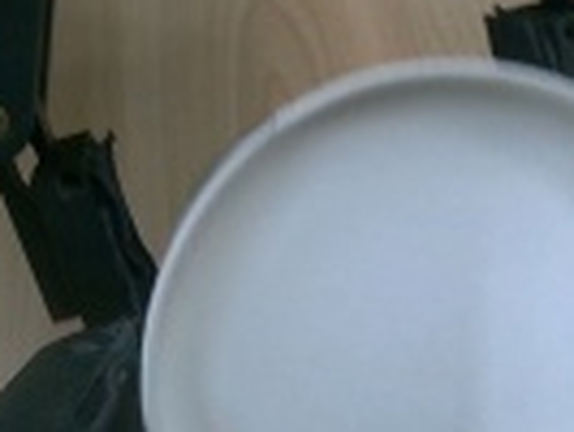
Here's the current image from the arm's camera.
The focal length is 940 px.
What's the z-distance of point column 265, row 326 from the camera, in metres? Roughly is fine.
Close to 0.08 m.
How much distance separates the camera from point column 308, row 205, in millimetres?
85 mm or so.
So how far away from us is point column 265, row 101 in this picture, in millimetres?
It's 283 mm away.
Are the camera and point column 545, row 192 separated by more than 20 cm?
no
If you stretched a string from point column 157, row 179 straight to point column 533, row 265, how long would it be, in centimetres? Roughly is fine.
approx 20 cm
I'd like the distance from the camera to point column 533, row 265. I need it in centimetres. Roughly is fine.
Point column 533, row 265 sits about 8 cm away.
